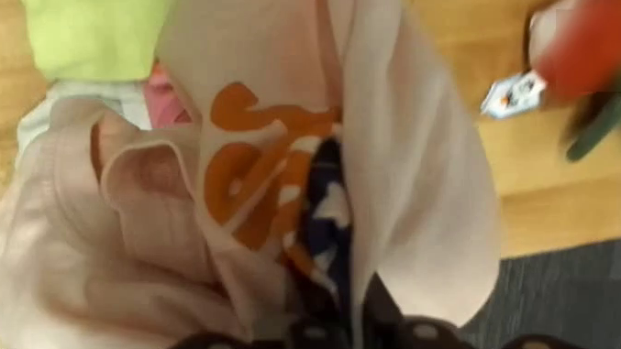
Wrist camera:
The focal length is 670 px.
3D dist the spot at pixel (280, 314) to the spot at pixel (456, 57): 19.7 inches
range to the spot at pixel (602, 123): 25.1 inches
lens-to-spot at pixel (308, 266) distance: 5.8 inches
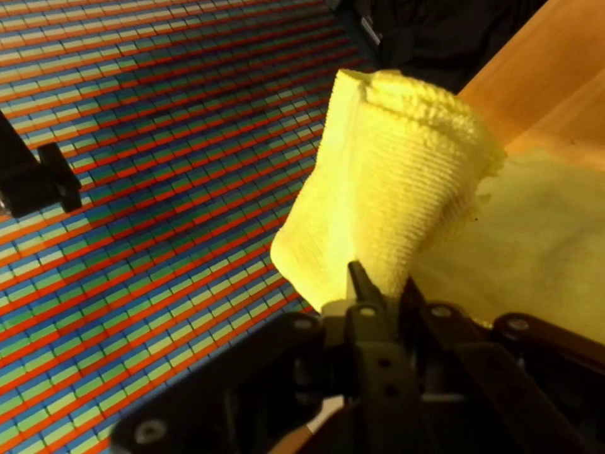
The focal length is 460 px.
3D dist the spot at pixel (265, 110) to the spot at pixel (378, 100): 40.6 inches
range to the spot at pixel (450, 395): 4.1 inches
lens-to-spot at pixel (265, 110) distance: 45.3 inches
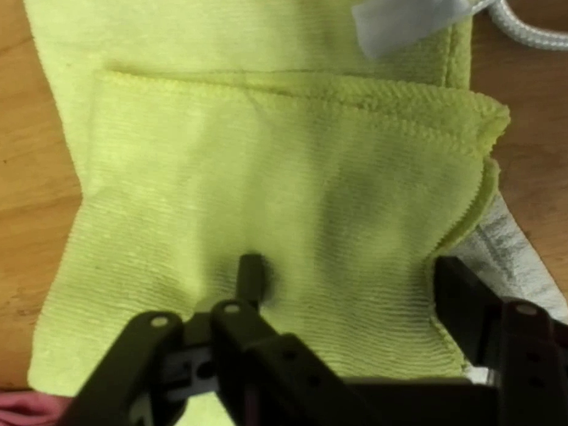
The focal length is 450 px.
3D dist the spot at pixel (367, 180) to the spot at pixel (213, 13): 3.2 inches
range to the spot at pixel (436, 77): 6.0 inches
lens-to-spot at pixel (176, 309) distance: 6.6 inches
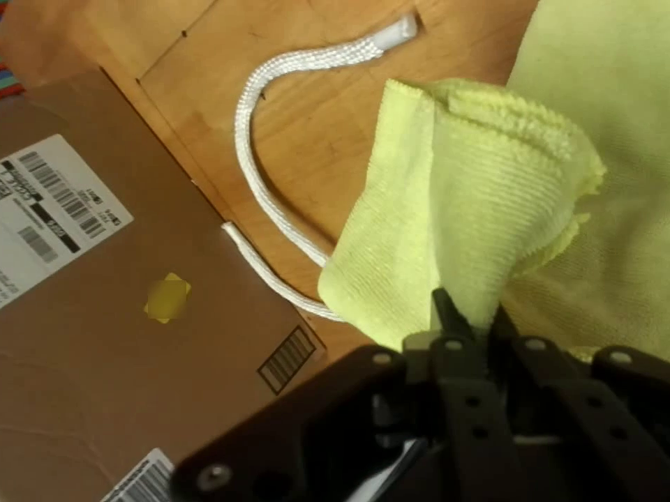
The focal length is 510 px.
3D dist the spot at pixel (457, 278) to the spot at pixel (47, 379): 16.0 inches
range to the spot at pixel (47, 379): 17.2 inches
lens-to-spot at pixel (33, 224) distance: 18.2 inches
